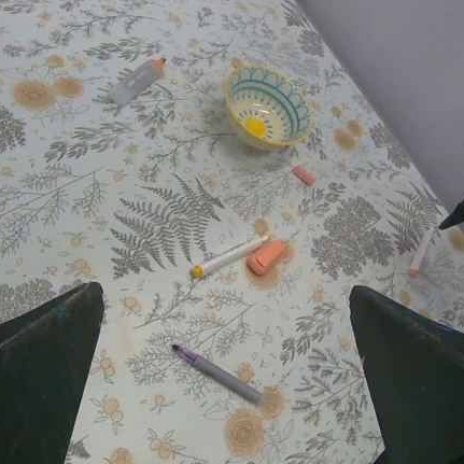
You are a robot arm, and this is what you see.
the purple pen at (200, 363) horizontal side vs hand:
Left
fingertip-to-small pink cap at (306, 176) lateral offset:
4.0 inches right
lens-to-small pink cap at (306, 176) distance:
22.2 inches
gripper advance to level with the purple pen at (200, 363):
3.4 inches
